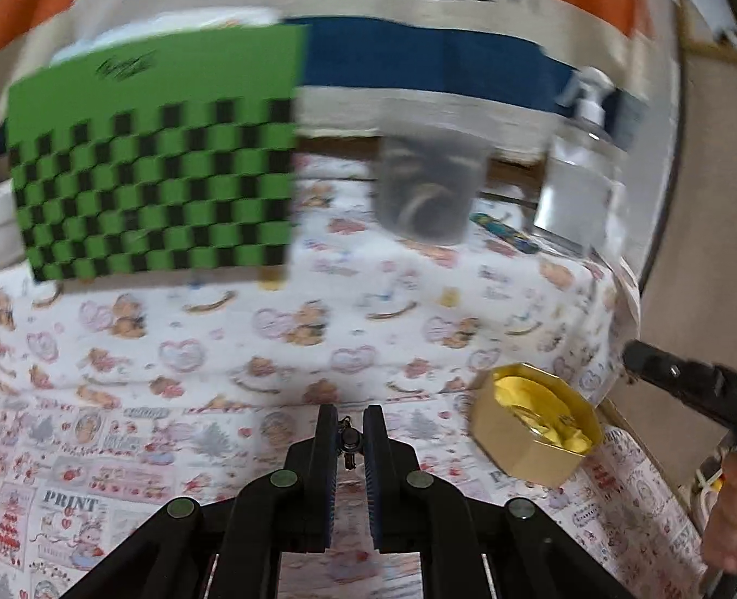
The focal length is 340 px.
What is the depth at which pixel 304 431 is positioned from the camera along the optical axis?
0.807ft

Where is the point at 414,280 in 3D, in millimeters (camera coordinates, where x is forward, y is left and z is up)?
(237, -33, 14)

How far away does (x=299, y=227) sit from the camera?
0.770ft

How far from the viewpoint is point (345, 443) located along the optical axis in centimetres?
11.0

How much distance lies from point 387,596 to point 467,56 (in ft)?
1.299

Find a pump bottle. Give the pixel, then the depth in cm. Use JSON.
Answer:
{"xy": [581, 183], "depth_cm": 27.8}

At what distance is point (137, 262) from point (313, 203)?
0.563 feet

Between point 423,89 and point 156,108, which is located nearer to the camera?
point 156,108

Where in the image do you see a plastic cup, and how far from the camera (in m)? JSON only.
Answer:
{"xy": [429, 183], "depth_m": 0.223}

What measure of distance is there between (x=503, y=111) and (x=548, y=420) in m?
0.279

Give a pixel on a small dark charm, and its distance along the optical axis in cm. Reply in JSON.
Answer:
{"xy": [349, 442], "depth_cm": 11.1}

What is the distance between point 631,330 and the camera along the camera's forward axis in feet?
1.031

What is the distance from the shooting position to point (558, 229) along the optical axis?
0.312 meters

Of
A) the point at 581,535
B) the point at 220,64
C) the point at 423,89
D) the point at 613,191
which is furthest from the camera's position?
the point at 613,191

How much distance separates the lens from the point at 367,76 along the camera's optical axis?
0.761ft

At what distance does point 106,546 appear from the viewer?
4.54 inches

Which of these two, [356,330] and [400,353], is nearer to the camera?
[356,330]

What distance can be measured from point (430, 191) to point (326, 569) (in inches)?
10.16

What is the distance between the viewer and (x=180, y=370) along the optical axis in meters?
0.218

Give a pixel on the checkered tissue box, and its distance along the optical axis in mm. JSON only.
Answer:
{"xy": [152, 183], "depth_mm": 134}

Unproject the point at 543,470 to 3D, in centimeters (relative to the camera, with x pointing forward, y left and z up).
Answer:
(20.6, -13.7, -12.6)
